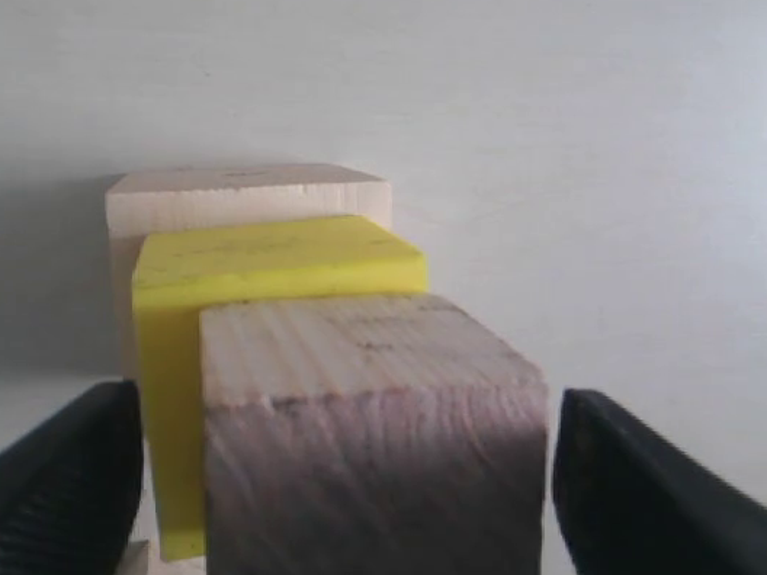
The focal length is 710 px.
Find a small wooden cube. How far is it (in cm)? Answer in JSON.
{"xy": [376, 424], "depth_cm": 10.2}
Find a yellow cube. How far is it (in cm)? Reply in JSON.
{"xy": [318, 257], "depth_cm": 15.5}
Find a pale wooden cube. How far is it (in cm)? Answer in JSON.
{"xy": [151, 201], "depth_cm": 19.3}
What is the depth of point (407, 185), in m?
0.294
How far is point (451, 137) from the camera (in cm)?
29.5
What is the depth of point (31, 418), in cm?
27.6
